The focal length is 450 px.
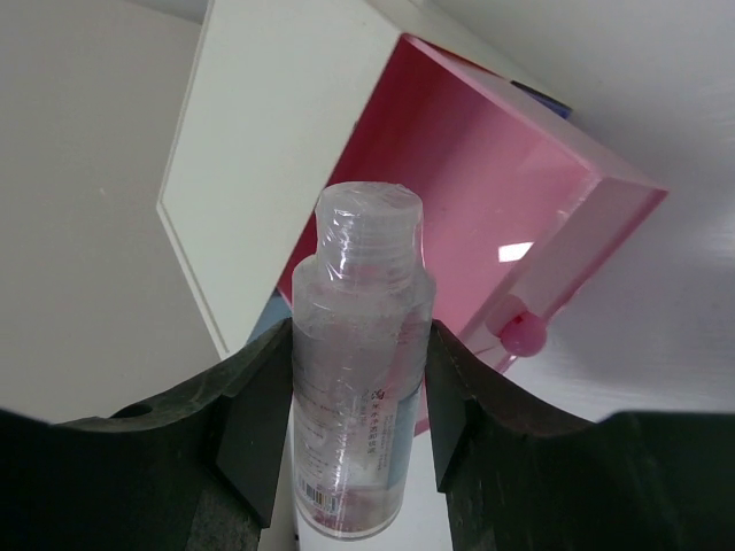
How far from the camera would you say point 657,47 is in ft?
0.82

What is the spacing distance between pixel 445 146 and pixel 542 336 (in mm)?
122

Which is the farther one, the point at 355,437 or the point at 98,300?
the point at 98,300

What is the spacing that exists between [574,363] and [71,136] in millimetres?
519

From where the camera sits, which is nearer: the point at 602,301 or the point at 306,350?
the point at 306,350

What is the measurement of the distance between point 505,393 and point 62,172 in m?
0.53

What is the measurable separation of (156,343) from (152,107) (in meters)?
0.27

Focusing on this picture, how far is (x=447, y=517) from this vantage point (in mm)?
100

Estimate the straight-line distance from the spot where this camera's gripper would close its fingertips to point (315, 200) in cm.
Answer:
8.9

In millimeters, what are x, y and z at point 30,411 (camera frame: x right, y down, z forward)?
(-336, 135, 430)

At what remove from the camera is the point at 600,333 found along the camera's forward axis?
27.8 centimetres

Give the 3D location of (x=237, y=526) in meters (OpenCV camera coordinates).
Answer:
(-0.027, 0.049, 0.086)

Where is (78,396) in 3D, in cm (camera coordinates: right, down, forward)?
(-30.7, 12.8, 45.8)

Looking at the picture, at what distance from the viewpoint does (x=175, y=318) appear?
52.7cm

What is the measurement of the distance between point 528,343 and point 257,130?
0.18 meters

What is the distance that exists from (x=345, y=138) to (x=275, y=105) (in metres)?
0.07

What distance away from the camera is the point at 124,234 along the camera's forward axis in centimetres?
49.4

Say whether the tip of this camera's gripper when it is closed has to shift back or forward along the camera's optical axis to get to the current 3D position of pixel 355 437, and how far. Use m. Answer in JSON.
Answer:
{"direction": "back", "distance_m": 0.018}

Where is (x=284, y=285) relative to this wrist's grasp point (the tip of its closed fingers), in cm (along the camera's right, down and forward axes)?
(-4.7, -1.2, 10.6)

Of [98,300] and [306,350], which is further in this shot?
[98,300]

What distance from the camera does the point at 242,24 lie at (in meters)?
0.26

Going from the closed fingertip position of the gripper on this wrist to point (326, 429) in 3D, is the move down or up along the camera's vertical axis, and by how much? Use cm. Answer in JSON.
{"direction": "down", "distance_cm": 2.7}

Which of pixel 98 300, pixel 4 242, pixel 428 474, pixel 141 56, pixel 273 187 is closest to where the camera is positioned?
pixel 273 187

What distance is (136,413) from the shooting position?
7.2cm

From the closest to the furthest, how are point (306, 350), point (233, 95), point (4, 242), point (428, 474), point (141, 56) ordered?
1. point (306, 350)
2. point (233, 95)
3. point (428, 474)
4. point (4, 242)
5. point (141, 56)

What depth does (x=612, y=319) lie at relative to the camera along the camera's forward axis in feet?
0.89

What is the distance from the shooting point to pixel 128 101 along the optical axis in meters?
0.50
